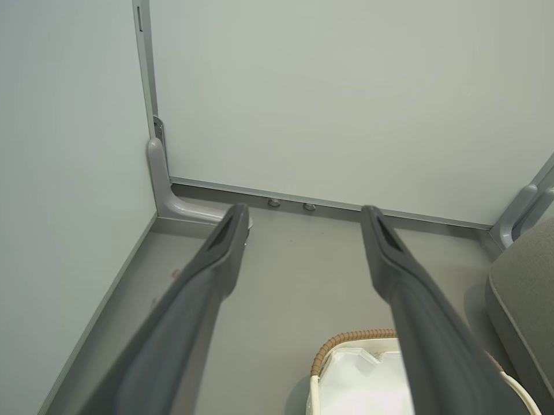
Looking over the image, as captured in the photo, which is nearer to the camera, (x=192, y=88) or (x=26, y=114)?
(x=26, y=114)

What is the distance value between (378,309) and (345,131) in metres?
0.407

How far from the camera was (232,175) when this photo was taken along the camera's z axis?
2.375ft

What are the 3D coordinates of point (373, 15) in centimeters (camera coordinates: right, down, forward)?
(17.6, -35.1, 48.5)

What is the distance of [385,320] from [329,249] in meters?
0.216

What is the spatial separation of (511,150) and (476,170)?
0.089 m

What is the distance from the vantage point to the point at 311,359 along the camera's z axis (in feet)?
1.706

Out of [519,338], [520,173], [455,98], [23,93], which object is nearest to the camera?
[23,93]

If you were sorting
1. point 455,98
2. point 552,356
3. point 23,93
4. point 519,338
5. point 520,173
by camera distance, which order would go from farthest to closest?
point 520,173 → point 455,98 → point 519,338 → point 552,356 → point 23,93

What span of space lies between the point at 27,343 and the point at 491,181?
0.948 metres

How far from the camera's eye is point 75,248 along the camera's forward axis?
37.6cm

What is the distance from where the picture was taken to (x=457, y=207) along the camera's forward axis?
2.478 feet

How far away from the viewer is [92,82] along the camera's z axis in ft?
1.139

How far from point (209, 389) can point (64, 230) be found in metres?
0.327

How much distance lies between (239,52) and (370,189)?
0.454 meters

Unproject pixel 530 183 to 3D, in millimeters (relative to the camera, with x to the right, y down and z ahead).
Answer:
(679, -65, 691)

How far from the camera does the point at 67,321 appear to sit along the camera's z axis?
38.3cm

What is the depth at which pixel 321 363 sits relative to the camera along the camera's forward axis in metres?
0.373

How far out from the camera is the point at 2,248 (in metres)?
0.265

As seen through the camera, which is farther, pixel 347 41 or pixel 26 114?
pixel 347 41

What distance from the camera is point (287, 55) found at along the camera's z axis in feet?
1.765

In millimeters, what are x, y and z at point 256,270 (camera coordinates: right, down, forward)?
(-46, 145, 655)

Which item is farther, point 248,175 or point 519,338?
point 248,175
